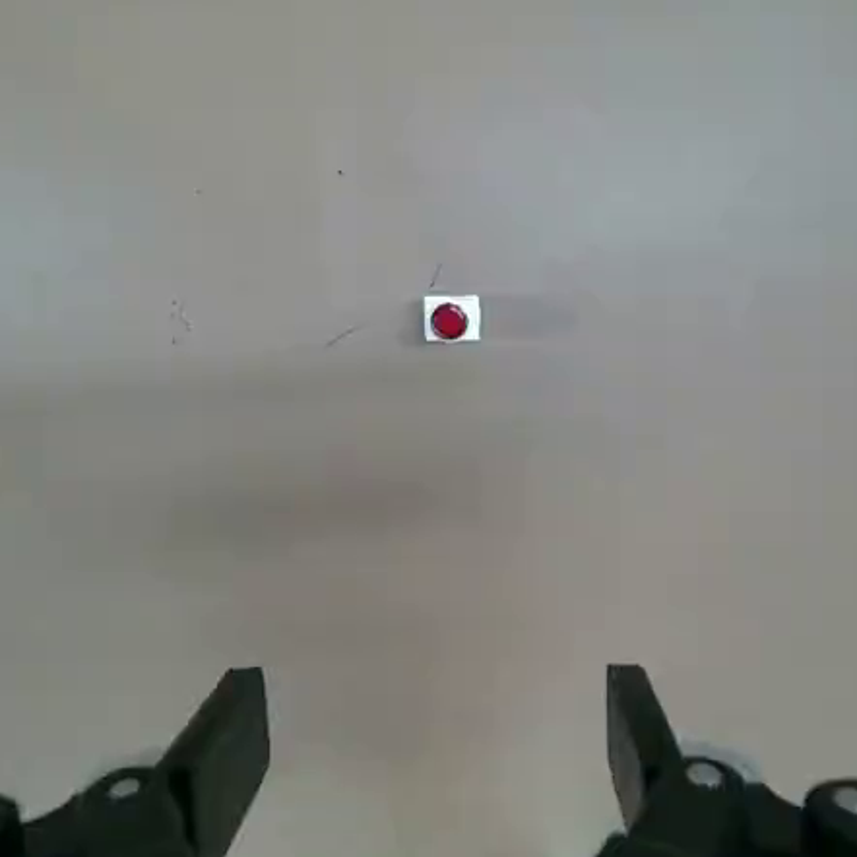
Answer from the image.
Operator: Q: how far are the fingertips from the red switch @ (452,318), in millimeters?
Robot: Distance is 340 mm.
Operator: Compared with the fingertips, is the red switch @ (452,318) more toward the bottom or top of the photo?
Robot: The red switch @ (452,318) is closer to the top edge than the fingertips.
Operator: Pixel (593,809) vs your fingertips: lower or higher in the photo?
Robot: Pixel (593,809) is lower in the photo.
